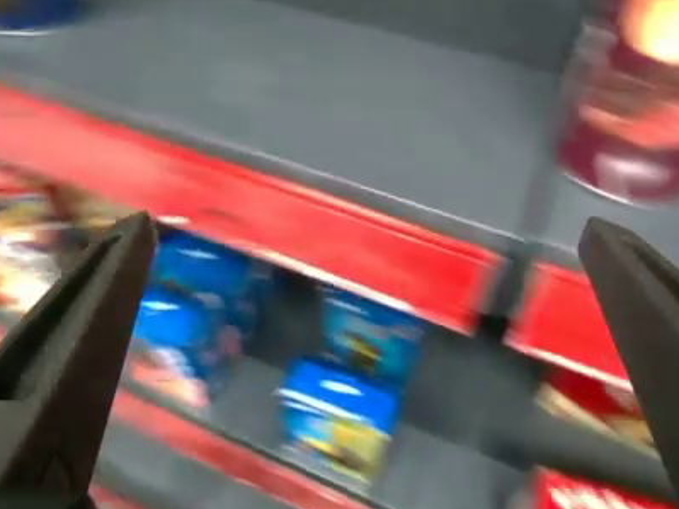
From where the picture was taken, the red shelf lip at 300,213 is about 261 millimeters away.
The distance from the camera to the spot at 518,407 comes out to 611 millimeters.
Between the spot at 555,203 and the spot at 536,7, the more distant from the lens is the spot at 536,7.
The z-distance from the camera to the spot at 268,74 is 305 millimeters.
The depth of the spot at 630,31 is 207 millimeters.
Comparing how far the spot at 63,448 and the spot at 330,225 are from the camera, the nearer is the spot at 63,448.
